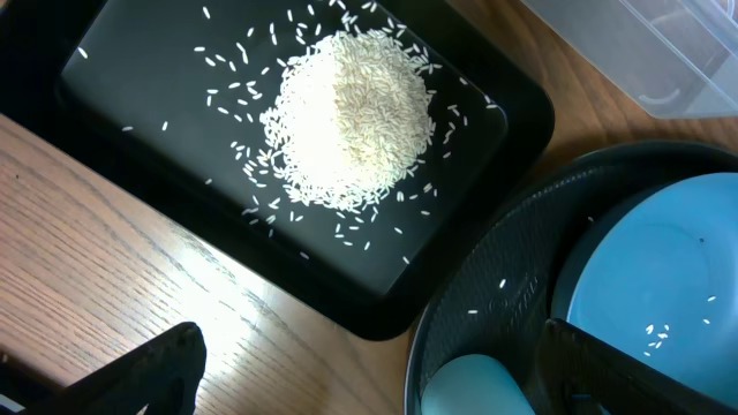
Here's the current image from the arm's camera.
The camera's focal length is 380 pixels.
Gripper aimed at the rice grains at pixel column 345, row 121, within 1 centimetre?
No.
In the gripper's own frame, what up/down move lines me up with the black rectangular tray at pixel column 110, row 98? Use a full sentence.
The gripper's vertical error to the black rectangular tray at pixel column 110, row 98, expressed in its own frame, is 33 millimetres up.
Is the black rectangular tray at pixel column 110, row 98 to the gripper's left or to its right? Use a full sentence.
To grasp the black rectangular tray at pixel column 110, row 98, the jaws have to slide left.
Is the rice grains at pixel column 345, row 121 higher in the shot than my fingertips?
Yes.
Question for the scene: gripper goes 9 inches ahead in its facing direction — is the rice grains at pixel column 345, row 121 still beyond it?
No.
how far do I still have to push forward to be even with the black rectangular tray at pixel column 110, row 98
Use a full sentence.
Depth-wise, along the approach, the black rectangular tray at pixel column 110, row 98 lies in front of the fingers by 160 millimetres.
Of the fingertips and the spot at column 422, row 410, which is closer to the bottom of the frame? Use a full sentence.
The spot at column 422, row 410 is closer to the bottom edge than the fingertips.
